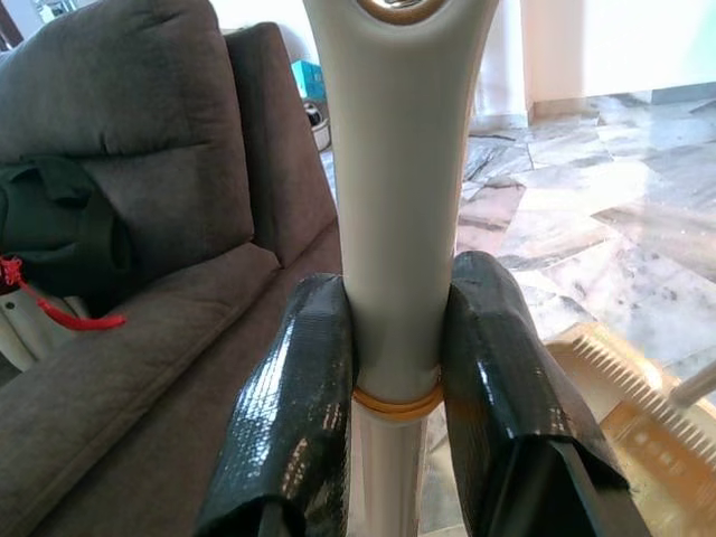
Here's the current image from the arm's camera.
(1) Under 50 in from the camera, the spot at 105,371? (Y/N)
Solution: Y
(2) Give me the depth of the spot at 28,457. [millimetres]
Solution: 469 mm
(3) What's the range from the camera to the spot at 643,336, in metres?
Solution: 1.000 m
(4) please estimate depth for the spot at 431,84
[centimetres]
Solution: 6.2 cm
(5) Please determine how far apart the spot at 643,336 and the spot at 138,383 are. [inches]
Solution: 39.5 in
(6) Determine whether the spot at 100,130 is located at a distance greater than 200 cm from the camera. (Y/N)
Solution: N
